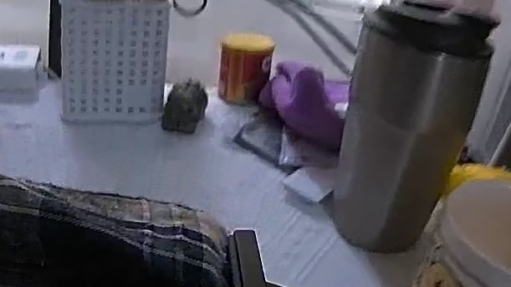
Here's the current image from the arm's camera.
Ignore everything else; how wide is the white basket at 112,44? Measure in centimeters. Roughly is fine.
9cm

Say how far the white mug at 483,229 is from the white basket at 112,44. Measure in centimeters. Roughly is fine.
32cm

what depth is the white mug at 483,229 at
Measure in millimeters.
276mm

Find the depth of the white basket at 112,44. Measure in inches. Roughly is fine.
17in

